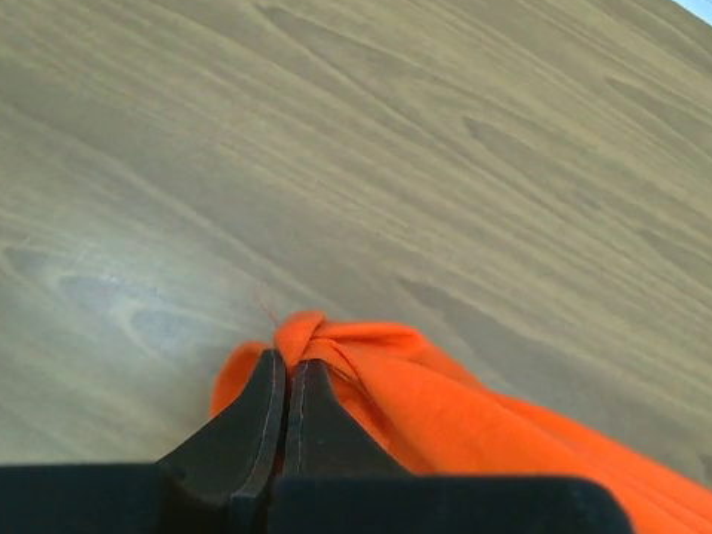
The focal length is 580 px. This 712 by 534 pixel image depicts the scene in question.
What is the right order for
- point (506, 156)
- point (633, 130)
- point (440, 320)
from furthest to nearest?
1. point (633, 130)
2. point (506, 156)
3. point (440, 320)

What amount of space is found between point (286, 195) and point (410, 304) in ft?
0.27

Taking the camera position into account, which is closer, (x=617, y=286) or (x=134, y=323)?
(x=134, y=323)

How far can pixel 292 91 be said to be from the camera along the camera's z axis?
0.30m

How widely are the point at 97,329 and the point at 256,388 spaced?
171 millimetres

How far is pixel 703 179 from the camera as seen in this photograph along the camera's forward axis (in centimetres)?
34.6

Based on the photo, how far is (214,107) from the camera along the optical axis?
0.934ft

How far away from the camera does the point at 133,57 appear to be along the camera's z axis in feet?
0.92

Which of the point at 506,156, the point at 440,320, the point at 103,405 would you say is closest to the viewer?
the point at 103,405

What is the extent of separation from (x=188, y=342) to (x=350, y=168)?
0.384 feet

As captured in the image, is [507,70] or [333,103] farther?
[507,70]

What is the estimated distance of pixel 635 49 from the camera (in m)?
0.35

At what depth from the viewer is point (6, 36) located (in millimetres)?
267

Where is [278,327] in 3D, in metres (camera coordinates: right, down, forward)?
(-0.037, 0.029, 0.271)

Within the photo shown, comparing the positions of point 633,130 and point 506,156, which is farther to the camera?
point 633,130

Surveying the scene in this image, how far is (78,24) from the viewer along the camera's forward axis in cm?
27.6

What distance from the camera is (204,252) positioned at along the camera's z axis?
272 mm

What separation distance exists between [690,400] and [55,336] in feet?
1.06

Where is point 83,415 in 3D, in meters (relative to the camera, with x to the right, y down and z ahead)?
(-0.120, 0.066, 0.247)

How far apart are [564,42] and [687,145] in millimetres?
93

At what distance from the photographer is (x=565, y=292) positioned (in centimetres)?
31.3

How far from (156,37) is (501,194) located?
19.2cm

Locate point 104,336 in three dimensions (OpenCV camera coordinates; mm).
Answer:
(-114, 32, 255)
